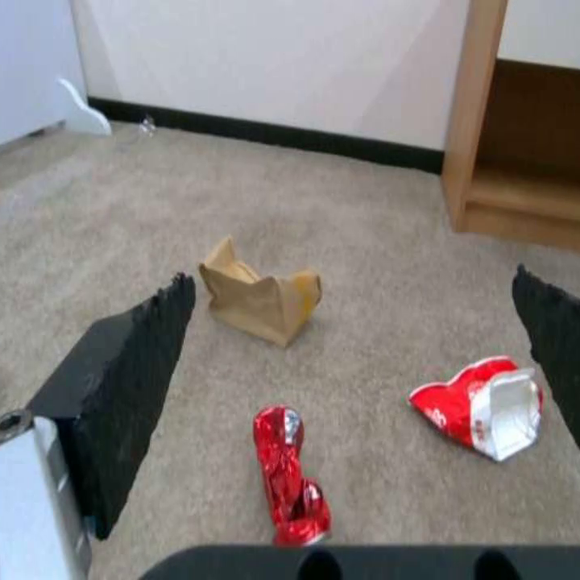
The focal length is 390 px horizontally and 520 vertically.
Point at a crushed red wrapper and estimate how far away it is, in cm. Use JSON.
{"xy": [289, 474], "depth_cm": 37.2}
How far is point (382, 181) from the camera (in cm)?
109.4
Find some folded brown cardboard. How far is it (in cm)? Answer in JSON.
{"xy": [260, 298], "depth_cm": 54.6}
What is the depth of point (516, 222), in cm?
88.1
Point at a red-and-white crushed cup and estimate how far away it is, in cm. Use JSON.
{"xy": [485, 407], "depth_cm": 44.4}
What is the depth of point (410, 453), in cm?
46.6
